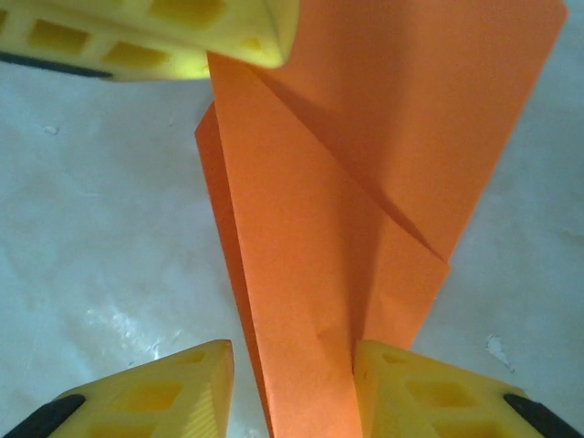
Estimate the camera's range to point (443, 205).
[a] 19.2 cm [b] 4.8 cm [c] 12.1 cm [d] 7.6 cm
[c]
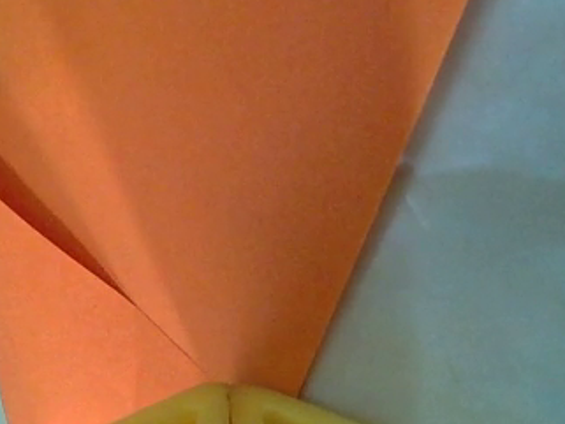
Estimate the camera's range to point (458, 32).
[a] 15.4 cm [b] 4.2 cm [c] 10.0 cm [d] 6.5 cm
[d]
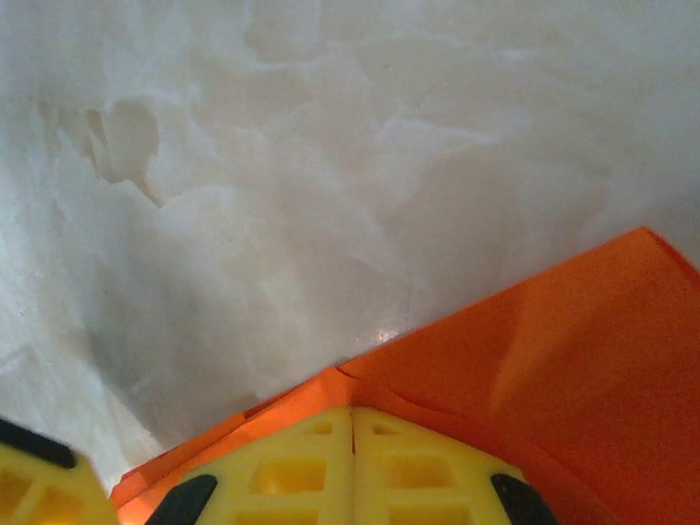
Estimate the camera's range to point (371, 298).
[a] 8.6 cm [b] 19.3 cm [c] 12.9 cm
[a]
